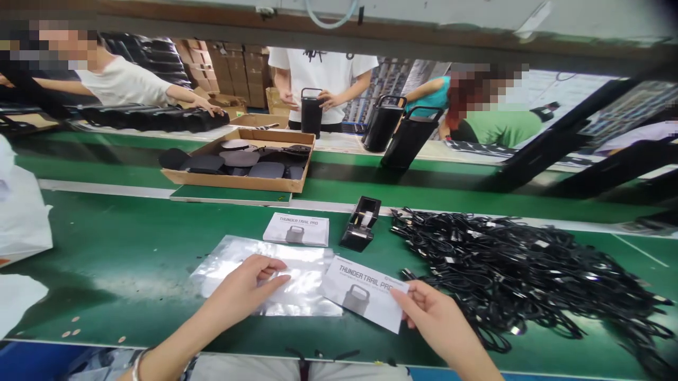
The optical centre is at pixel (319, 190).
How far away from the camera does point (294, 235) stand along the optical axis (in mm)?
338

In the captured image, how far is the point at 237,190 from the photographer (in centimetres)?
43.2

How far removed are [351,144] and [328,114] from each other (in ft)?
0.864

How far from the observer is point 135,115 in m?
0.710

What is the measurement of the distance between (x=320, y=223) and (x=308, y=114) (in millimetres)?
706

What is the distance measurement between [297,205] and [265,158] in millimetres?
209

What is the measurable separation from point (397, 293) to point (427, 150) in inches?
35.88

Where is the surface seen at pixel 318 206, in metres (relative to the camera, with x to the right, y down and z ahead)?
(-0.003, 0.056, 0.436)

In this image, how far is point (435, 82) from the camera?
95.5cm

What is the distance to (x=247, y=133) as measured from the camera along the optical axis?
0.733m

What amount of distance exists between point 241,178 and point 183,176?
0.479 ft

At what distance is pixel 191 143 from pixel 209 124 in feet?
0.594

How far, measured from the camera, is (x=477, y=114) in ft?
4.230

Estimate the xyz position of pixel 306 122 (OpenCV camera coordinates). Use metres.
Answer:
(-0.066, -0.443, 0.818)

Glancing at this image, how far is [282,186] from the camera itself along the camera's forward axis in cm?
41.5

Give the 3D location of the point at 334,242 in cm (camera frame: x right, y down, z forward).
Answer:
(3.0, 14.7, 35.0)

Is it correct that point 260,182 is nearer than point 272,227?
No

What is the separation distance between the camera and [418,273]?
307mm

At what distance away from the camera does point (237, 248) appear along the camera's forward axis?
31.7 centimetres
